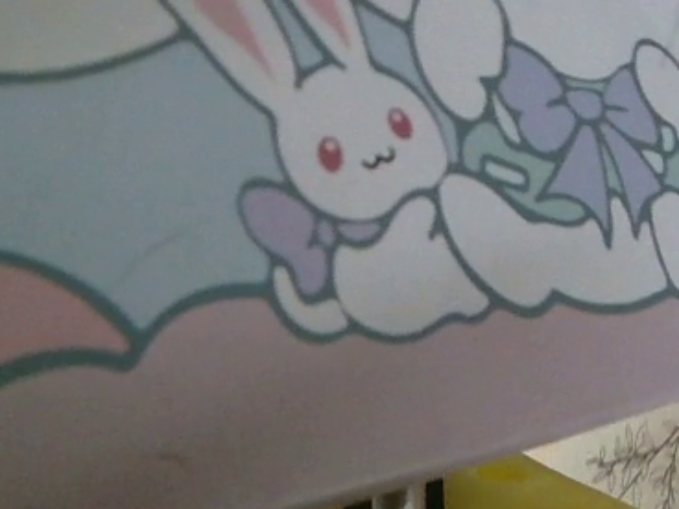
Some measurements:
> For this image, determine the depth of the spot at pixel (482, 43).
~0.069 m
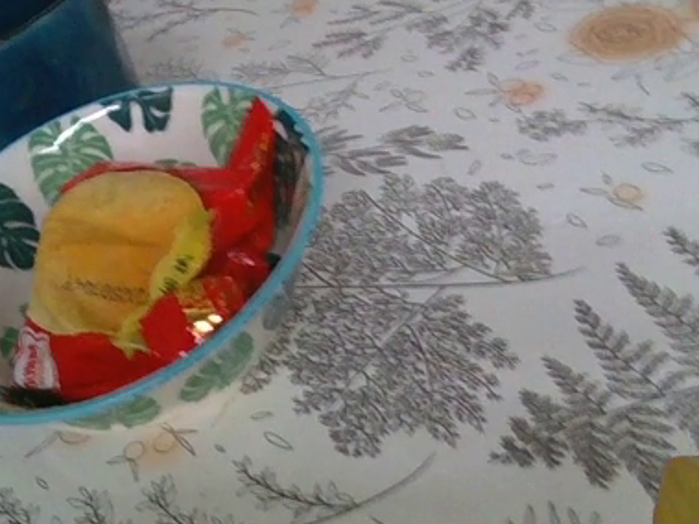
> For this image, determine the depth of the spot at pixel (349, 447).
~0.190 m
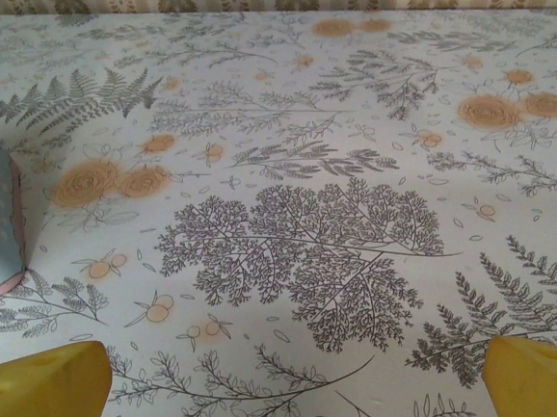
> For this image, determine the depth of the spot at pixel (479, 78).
~0.288 m
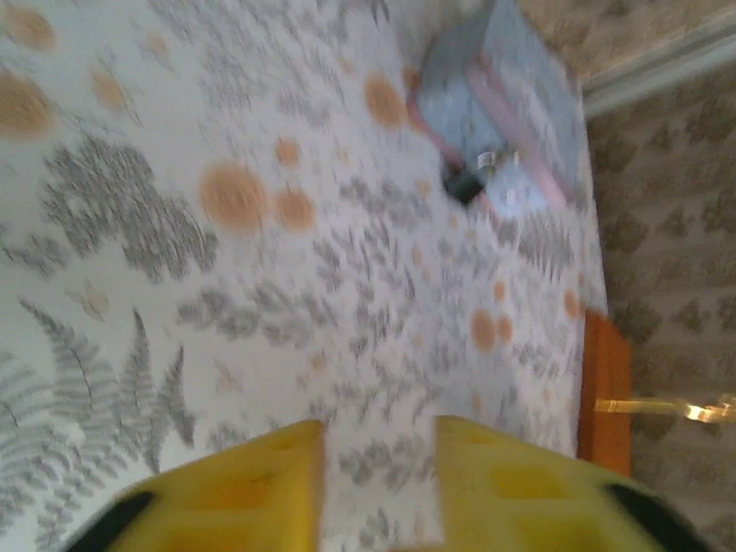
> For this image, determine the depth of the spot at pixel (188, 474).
~0.070 m
